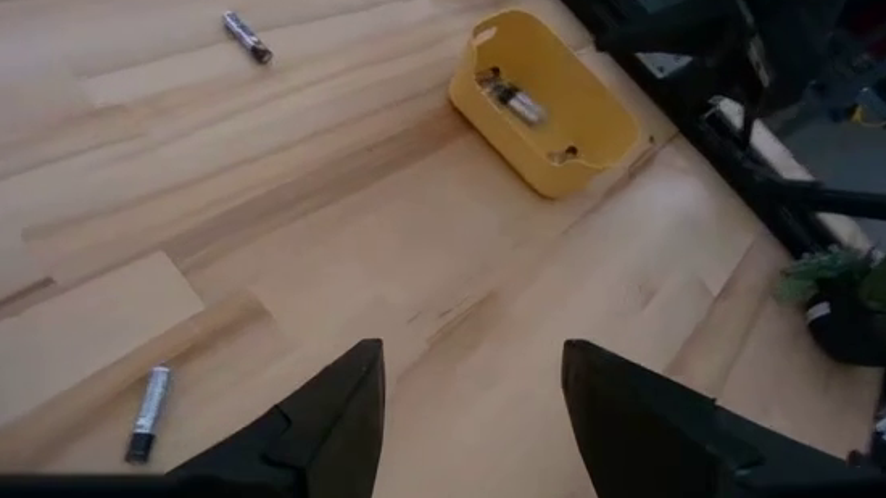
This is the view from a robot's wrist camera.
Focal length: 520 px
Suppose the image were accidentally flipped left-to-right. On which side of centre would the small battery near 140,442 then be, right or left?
right
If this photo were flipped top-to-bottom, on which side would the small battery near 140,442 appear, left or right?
left
